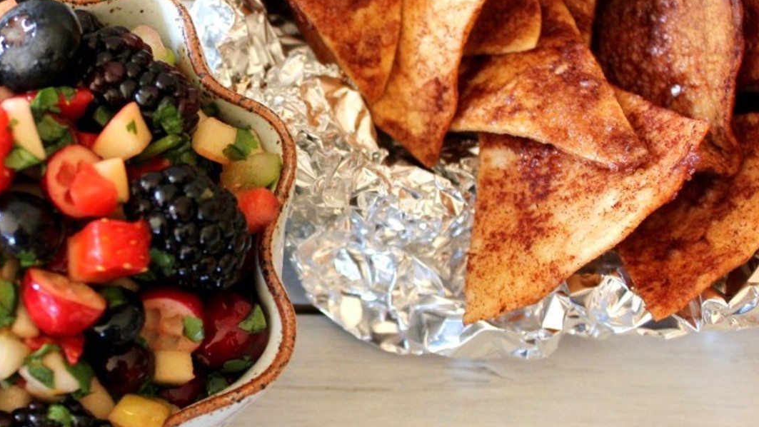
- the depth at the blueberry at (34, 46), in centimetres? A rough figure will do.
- approx. 25 centimetres
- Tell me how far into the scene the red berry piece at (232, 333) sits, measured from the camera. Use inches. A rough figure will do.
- approx. 11 inches
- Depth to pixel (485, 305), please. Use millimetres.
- approx. 302 millimetres
